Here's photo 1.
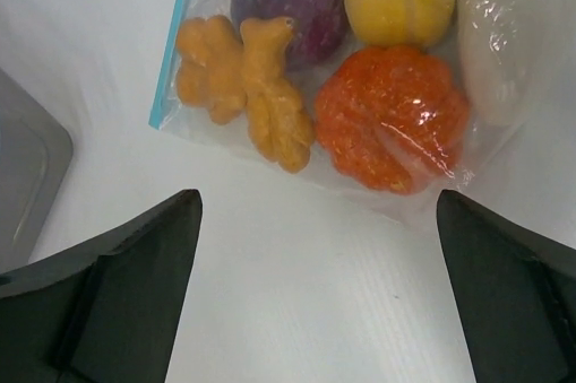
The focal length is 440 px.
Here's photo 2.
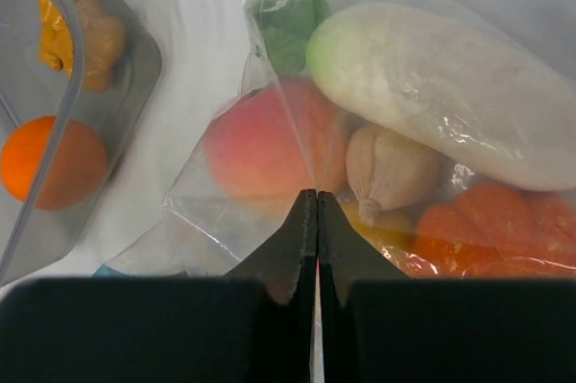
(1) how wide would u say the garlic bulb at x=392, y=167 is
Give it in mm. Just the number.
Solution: 42
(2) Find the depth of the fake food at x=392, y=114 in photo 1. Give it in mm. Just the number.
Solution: 212
